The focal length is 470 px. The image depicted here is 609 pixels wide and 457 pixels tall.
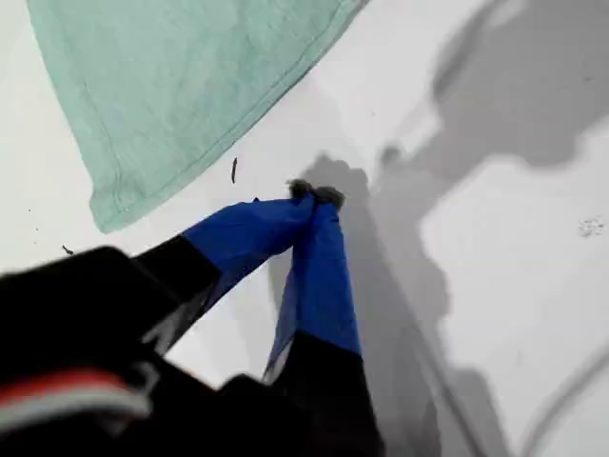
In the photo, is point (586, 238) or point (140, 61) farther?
point (140, 61)

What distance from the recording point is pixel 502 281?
0.16 metres

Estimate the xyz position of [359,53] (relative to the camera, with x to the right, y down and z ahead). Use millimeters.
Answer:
(21, -65, 174)

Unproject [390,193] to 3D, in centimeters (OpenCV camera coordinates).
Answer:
(3.3, -1.3, 17.5)

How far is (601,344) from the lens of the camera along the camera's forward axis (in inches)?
5.73

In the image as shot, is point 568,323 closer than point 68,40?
Yes

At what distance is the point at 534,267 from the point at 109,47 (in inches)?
8.79

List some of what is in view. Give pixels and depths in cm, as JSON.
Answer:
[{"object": "t-shirt", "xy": [182, 86], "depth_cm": 22.1}]

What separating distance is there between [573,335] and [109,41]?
24.5cm

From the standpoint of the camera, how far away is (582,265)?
0.14 meters

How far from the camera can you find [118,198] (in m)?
0.26

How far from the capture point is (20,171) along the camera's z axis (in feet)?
1.01

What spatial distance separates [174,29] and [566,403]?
21.8 centimetres

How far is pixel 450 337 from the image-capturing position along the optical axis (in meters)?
0.17

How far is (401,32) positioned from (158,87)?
0.12 m

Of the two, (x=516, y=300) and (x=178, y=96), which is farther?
(x=178, y=96)

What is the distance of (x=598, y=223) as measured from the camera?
14.2 cm

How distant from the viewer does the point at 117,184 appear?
255 mm
